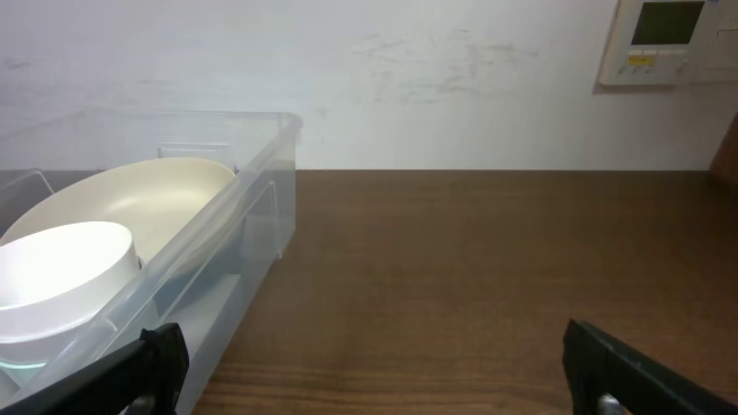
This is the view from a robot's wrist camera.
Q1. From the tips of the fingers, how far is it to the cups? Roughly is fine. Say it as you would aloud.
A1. Ten inches

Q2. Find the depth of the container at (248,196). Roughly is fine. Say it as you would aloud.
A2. Eleven inches

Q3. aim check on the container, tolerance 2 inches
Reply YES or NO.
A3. NO

